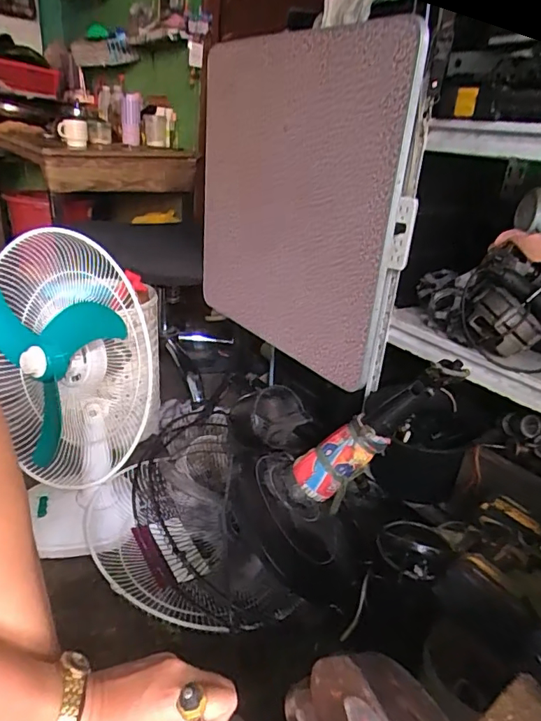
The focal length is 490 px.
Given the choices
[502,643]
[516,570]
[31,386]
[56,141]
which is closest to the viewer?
[502,643]

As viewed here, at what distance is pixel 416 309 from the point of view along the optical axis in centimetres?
112.4

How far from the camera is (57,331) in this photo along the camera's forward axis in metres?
0.785

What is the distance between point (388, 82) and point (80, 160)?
1632mm

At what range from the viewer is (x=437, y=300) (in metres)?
0.961

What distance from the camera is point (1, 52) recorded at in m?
2.300

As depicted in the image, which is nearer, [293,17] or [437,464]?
[293,17]

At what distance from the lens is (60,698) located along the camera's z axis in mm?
347

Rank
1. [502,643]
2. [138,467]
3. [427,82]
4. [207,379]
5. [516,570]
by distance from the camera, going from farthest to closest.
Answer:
1. [207,379]
2. [138,467]
3. [427,82]
4. [516,570]
5. [502,643]

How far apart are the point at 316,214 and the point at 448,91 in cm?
29.1

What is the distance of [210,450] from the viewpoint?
100.2cm

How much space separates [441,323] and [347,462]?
1.145ft

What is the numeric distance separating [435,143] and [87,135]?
161.8cm

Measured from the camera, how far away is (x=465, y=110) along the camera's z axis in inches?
31.79

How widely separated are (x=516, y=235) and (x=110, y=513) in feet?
3.058

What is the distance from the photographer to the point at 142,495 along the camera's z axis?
0.986 meters

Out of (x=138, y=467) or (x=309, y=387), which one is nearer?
(x=138, y=467)

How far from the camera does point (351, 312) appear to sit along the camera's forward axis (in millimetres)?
854

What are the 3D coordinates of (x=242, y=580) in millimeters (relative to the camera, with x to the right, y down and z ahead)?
(-44, 341, 759)

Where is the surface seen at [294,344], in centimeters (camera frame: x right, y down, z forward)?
(5.0, -3.4, 101.3)

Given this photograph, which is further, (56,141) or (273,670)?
(56,141)

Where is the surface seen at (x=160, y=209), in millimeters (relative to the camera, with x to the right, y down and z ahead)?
(-511, -699, 2274)

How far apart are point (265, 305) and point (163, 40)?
5.107ft
